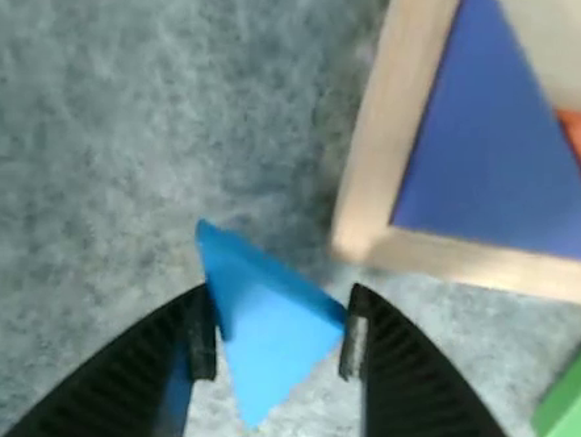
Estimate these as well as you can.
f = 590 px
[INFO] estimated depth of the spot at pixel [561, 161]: 4.4 in.
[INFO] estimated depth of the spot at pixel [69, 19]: 4.2 in.
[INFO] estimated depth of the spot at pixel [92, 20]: 4.2 in.
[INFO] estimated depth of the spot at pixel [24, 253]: 5.1 in.
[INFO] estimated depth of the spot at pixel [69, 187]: 4.8 in.
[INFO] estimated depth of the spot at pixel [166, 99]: 4.5 in.
